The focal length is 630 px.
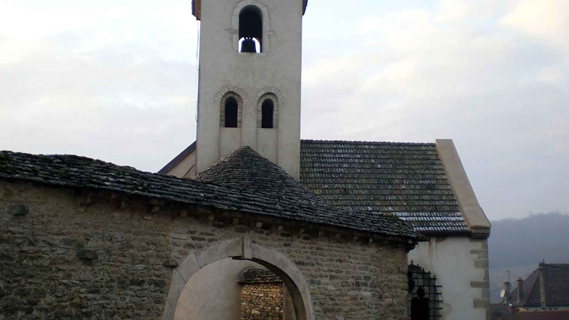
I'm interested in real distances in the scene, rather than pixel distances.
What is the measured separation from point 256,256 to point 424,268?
7724 mm

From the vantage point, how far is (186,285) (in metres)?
15.1

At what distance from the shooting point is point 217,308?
1513 centimetres

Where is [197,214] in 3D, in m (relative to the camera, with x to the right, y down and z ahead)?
(-1.23, 0.77, 8.86)

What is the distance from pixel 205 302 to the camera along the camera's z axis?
592 inches

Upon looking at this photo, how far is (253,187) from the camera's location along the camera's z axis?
1251 cm

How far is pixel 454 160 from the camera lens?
1861 centimetres

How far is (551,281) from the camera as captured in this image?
140 feet

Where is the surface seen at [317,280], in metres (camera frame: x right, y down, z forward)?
(0.53, 1.96, 10.16)

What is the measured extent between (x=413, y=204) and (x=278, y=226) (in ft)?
26.6

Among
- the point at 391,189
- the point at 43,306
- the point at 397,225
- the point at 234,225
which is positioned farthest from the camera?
the point at 391,189

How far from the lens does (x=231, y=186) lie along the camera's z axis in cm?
1003

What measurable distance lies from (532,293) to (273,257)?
3886 cm

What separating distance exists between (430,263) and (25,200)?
11123 mm

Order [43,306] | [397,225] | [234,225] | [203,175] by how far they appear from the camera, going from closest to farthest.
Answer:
[43,306]
[234,225]
[397,225]
[203,175]

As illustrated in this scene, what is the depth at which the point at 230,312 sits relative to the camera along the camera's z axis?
15.2m

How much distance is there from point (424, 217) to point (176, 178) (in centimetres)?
893

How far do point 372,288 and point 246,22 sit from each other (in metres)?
11.4

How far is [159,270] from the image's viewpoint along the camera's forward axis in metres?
8.39

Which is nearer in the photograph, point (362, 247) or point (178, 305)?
point (362, 247)

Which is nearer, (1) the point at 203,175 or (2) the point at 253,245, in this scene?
(2) the point at 253,245

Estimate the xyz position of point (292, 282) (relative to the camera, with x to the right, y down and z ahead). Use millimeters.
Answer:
(126, 1929, 9875)

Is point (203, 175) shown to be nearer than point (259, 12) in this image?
Yes
